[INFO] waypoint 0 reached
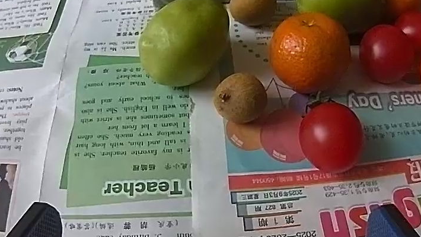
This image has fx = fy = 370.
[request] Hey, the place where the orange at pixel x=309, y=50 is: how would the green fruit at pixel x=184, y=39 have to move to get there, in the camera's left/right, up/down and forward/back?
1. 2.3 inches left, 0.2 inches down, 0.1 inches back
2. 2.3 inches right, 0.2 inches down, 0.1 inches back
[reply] 2
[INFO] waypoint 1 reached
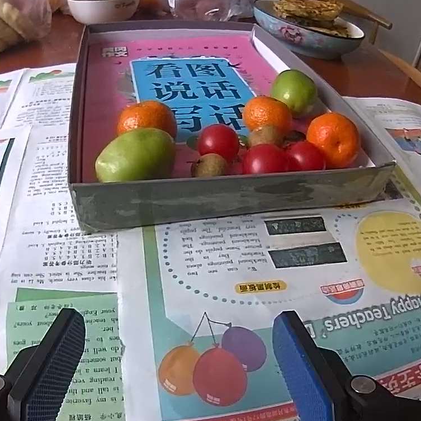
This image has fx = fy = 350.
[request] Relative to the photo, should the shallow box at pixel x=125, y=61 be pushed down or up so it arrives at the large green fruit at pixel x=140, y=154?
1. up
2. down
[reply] 2
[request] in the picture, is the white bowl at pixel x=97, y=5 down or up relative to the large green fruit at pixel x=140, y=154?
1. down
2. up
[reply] 2
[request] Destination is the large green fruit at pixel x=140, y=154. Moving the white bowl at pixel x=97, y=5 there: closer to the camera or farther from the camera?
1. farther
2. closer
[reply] 2
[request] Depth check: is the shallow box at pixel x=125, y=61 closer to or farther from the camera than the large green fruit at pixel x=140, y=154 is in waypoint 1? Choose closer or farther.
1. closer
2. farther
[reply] 2
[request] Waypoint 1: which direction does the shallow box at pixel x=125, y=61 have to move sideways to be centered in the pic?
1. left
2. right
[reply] 2
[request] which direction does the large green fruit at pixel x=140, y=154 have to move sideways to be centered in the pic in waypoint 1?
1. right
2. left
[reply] 1
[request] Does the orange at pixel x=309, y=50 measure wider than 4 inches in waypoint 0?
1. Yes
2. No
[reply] 2
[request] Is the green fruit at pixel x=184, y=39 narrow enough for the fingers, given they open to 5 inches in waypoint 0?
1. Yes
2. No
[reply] 1
